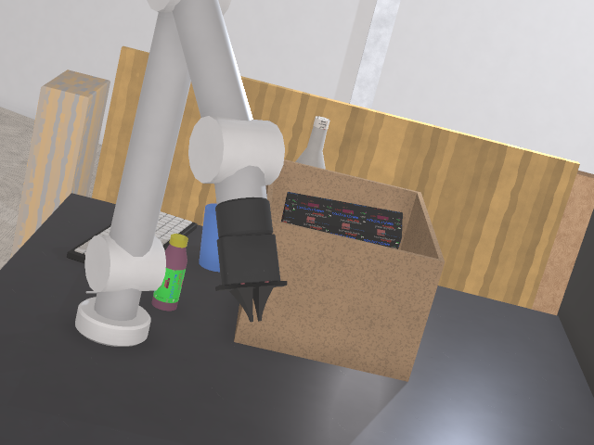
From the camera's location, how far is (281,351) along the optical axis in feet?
6.137

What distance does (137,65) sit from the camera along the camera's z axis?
260.1 cm

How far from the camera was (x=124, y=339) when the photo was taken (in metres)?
1.741

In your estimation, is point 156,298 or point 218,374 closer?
point 218,374

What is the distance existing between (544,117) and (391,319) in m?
2.676

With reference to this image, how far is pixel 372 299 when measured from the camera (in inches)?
72.46

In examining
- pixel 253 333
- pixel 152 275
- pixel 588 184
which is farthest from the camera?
pixel 588 184

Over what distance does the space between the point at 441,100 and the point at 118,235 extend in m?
2.952

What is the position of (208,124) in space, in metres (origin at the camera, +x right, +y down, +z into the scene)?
(-0.115, -0.128, 1.466)

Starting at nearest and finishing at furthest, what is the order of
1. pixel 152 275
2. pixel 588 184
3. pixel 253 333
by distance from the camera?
pixel 152 275
pixel 253 333
pixel 588 184

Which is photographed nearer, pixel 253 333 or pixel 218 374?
pixel 218 374

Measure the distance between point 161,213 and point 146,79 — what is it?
0.721 m

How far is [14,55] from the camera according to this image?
5.273 m

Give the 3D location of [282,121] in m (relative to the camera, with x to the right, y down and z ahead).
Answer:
(-0.033, -0.234, 2.620)

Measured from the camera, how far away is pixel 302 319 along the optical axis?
1852mm

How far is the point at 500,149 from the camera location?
8.560 ft

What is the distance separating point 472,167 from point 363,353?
0.884 meters

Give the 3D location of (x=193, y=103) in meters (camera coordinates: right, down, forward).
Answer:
(-0.241, -0.278, 2.620)

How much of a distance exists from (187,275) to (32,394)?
0.586 metres

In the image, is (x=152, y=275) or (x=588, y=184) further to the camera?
(x=588, y=184)

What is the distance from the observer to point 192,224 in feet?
7.627

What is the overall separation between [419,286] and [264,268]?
443mm

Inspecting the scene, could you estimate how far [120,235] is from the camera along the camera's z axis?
5.607 feet
